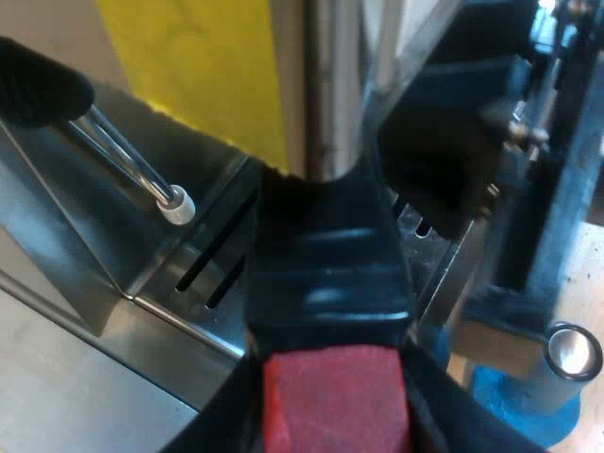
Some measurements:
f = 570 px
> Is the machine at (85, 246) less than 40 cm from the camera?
yes
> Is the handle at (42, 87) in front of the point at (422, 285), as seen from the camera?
yes
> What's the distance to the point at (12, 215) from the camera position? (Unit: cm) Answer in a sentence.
The distance between the lens and the point at (12, 215) is 18.4 cm.
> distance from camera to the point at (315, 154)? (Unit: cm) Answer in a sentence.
The distance from the camera to the point at (315, 154) is 7.0 cm.
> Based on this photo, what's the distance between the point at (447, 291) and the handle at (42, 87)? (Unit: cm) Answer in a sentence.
distance from the point at (447, 291) to the handle at (42, 87) is roughly 17.9 cm
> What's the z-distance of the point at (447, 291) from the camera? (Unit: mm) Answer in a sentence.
From where the picture was taken, the point at (447, 291) is about 256 mm away.
